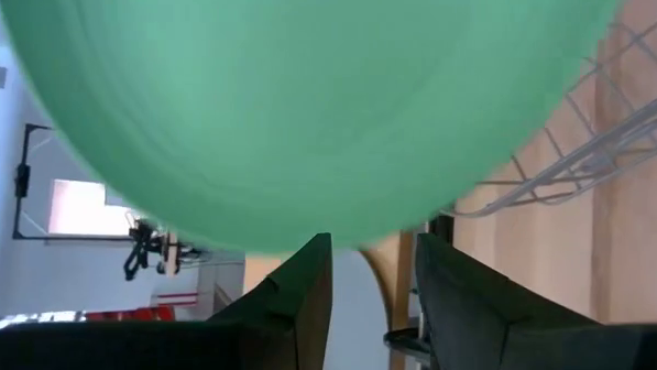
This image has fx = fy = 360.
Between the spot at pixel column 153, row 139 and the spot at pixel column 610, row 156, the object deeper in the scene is the spot at pixel column 610, row 156.
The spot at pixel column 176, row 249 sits 109.5 inches from the camera.
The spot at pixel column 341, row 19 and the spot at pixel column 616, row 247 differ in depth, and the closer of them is the spot at pixel column 341, row 19.
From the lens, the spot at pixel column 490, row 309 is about 2.4 inches away.
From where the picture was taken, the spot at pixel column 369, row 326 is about 20.2 inches away.
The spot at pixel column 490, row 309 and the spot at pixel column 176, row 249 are 118.6 inches apart.
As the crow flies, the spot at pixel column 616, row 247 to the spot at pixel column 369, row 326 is 13.3 inches.
